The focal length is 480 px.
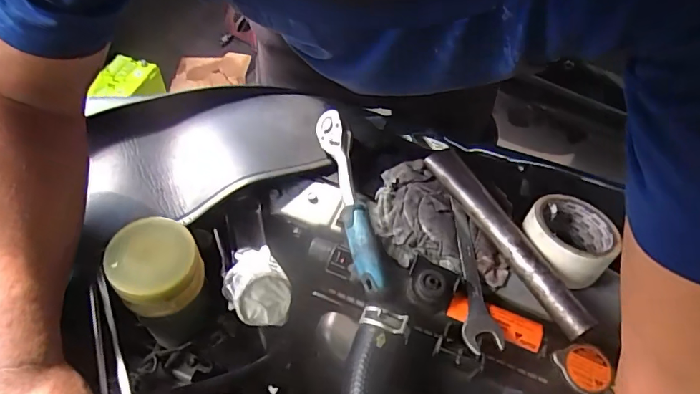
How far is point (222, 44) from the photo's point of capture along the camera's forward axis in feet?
7.147

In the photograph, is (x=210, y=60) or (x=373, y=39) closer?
(x=373, y=39)

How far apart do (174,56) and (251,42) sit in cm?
33.1

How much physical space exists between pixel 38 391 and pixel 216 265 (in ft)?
0.627

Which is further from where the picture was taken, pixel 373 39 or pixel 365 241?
pixel 365 241

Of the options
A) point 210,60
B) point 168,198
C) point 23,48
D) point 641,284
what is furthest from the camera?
point 210,60

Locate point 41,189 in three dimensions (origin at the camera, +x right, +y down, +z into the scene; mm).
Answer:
(-244, -6, 379)

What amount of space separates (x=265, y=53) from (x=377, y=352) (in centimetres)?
46.9

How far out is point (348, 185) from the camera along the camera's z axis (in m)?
0.528

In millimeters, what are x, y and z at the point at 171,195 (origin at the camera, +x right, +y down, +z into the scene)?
(-190, -2, 511)

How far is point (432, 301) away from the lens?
462mm

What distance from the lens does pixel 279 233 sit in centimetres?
53.2

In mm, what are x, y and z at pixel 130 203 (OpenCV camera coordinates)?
(-226, 6, 495)

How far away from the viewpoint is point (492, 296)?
486 millimetres

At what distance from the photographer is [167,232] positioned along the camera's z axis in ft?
1.427

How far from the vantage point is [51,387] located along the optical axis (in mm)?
359

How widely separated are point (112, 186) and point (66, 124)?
12.0cm

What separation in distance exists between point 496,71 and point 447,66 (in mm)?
33

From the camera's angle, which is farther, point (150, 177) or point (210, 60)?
point (210, 60)

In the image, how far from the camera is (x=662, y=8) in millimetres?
198

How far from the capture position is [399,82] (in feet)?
1.224

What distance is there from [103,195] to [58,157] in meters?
0.103

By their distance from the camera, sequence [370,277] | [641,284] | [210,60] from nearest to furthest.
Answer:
[641,284] < [370,277] < [210,60]
